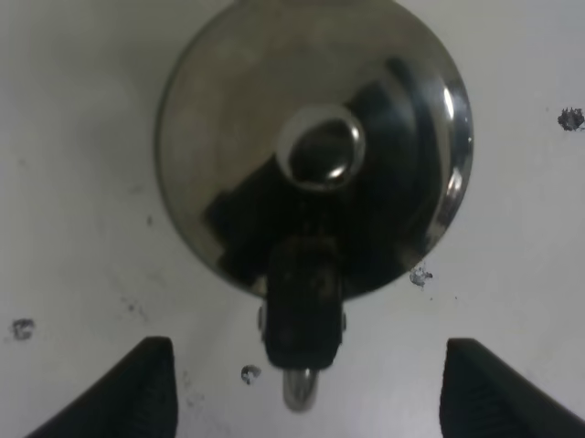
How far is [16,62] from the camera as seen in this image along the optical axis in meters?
0.215

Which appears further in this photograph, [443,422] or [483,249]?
[483,249]

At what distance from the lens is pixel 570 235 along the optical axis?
0.689 feet

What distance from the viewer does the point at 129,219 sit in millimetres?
213

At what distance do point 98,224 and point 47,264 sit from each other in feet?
0.080

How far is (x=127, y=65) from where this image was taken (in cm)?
21.3

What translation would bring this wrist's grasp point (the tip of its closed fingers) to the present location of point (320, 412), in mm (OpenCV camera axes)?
(5, 42, 87)

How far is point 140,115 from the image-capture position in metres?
0.213

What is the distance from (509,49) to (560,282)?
89 millimetres

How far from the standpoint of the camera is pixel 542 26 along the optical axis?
0.684 feet

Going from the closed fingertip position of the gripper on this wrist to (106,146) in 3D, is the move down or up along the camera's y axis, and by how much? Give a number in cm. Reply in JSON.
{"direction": "up", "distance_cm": 5.9}

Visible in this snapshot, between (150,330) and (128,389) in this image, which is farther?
(150,330)

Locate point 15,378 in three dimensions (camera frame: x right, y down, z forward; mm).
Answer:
(-108, 60, 214)

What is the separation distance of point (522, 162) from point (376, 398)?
0.342 feet

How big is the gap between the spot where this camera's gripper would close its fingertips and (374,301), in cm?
9.1

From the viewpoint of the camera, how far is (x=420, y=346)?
210 mm

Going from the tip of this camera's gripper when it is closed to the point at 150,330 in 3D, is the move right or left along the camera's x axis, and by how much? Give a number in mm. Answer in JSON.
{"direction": "left", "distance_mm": 60}

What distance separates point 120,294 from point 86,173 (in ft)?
0.158

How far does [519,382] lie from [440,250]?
11.4 centimetres

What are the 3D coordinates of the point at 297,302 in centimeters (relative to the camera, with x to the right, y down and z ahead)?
(0.0, 1.7, 11.8)

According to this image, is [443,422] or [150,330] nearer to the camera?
[443,422]

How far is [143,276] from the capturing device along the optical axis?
213 mm

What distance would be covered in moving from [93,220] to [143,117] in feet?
0.145

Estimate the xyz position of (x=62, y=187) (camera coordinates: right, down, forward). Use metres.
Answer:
(-0.090, -0.013, 0.215)

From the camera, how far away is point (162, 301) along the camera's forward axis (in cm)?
21.3
